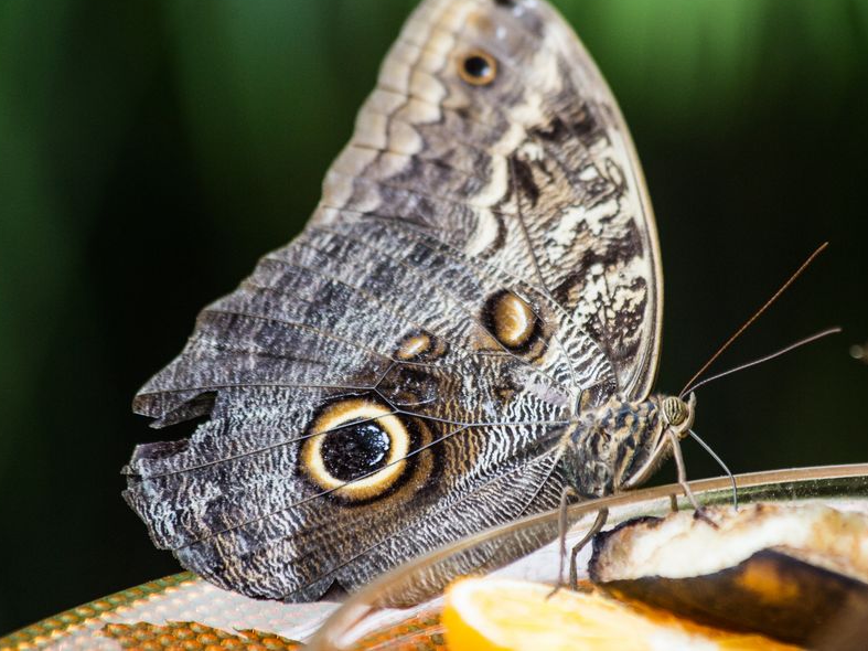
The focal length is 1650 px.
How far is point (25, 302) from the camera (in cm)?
34.0
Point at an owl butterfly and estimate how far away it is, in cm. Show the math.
Location: (428, 323)
Endpoints: (234, 588), (600, 76)
Span in the image = √((600 - 234)² + (588 - 76)²) = 629 px
Actual span ≈ 9.8 cm
Depth = focal length · actual span / span in the image = 1650 · 9.8 / 629 = 25.7 cm
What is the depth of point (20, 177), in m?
0.335
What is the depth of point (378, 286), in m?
0.261
